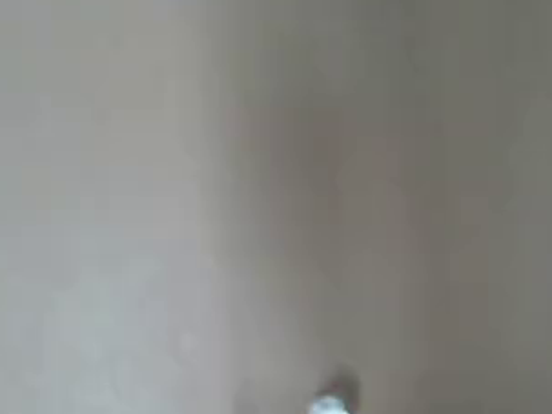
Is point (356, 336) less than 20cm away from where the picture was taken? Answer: no
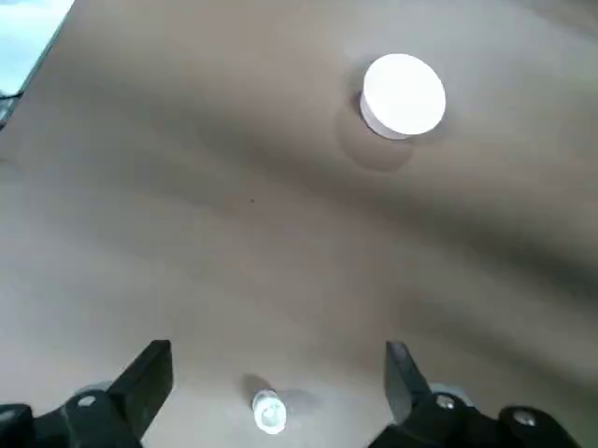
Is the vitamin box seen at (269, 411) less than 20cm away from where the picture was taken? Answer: no
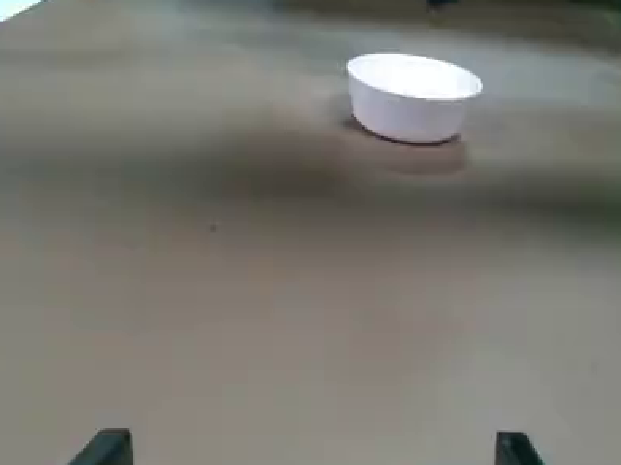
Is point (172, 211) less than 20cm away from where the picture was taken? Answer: no
